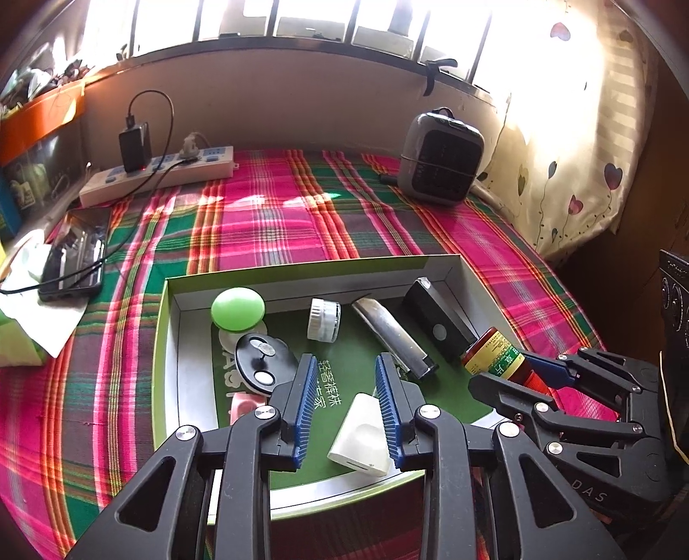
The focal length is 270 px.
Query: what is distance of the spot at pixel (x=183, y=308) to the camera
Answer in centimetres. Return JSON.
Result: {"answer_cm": 16.9}
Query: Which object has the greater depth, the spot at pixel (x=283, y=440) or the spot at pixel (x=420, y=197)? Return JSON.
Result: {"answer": "spot at pixel (x=420, y=197)"}
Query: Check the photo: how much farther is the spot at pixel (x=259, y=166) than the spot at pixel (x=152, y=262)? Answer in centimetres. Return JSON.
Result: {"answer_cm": 16.6}
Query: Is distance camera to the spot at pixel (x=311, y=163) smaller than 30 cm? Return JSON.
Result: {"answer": false}
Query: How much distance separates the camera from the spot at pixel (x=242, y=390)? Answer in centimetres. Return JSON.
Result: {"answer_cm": 14.6}
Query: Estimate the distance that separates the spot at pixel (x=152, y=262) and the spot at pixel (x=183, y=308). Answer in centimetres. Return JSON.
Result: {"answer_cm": 7.3}
